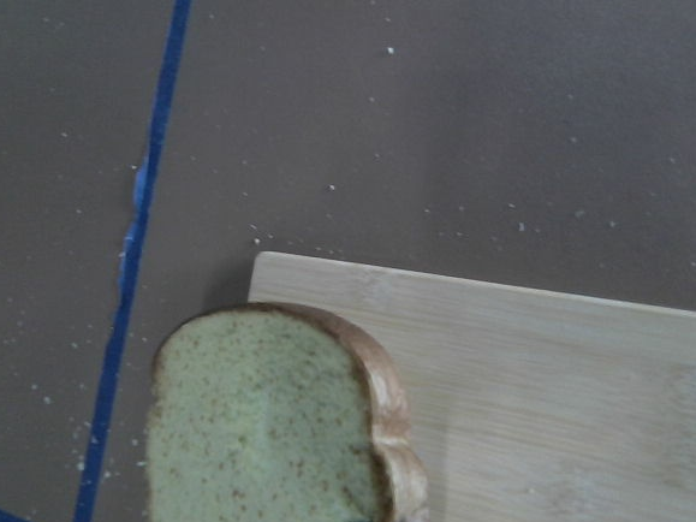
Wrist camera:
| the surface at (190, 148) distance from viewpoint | 26 centimetres |
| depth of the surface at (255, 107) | 25 centimetres |
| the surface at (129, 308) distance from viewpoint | 26 centimetres |
